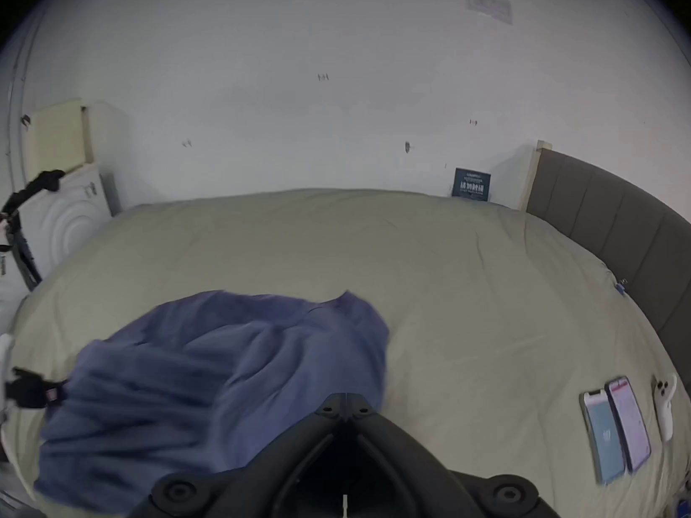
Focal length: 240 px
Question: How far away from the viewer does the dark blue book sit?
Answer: Approx. 88.0 centimeters

